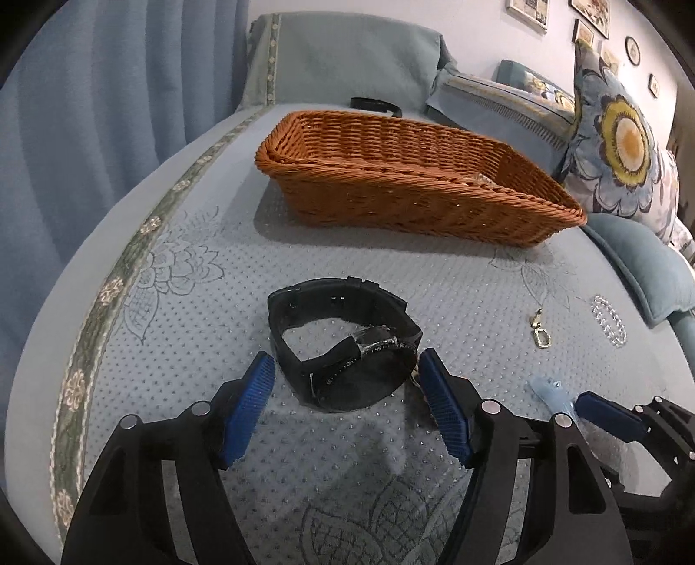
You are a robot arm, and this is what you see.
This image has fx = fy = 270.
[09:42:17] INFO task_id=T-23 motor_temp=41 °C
Question: Find the depth of the black wristwatch at 348,348. Answer in a sentence.
Answer: That's 91 millimetres.

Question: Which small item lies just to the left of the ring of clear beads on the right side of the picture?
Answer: A small gold-coloured pendant lies to the left of the ring of clear beads.

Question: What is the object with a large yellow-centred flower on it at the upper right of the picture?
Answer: It is a decorative cushion.

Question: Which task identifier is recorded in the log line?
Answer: The recorded task identifier is T-23.

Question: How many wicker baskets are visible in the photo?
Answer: There is one wicker basket visible.

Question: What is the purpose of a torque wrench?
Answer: A torque wrench is used to tighten a fastener to a specified torque.

Question: Let me check the distance from the black wristwatch at 348,348 to the brown wicker basket at 404,191. Tell me briefly.
Answer: Estimated: 111 millimetres.

Question: Estimate the real-world distance between the surface at 393,286 and the surface at 398,330. Tell me briefly.
Answer: Estimated: 65 millimetres.

